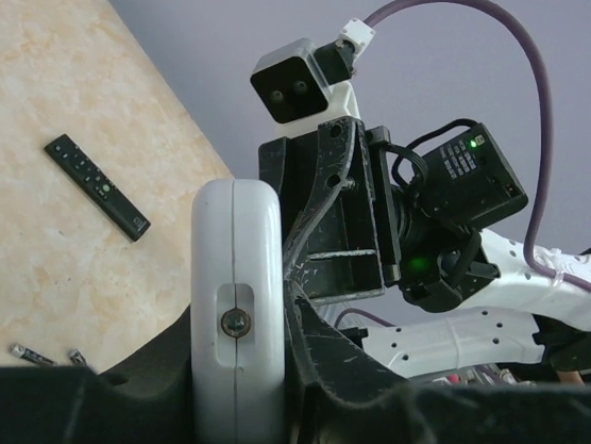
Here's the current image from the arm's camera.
**Question:** Give an estimate of the distance between the slim black remote @ (97, 186) and the surface at (190, 116). (in cm)
**Answer:** 30.3

**Question:** Between the surface at (190, 116) and the surface at (18, 21), which is nearer the lens?
**Answer:** surface at (18, 21)

**Question:** Tell me the distance from the viewpoint to the slim black remote @ (97, 186). (in cm)
**Answer:** 53.4

**Question:** Give the depth of the surface at (206, 61) relative to the camera. (in cm)
**Answer:** 80.9

**Question:** Tell me the distance between the surface at (249, 241) and the surface at (223, 104). (in cm)
**Answer:** 78.8

**Question:** Give the depth of the surface at (249, 241) relative to the camera. (in cm)
**Answer:** 8.5

**Question:** What is the depth value of the surface at (204, 231), in cm?
**Answer:** 8.4

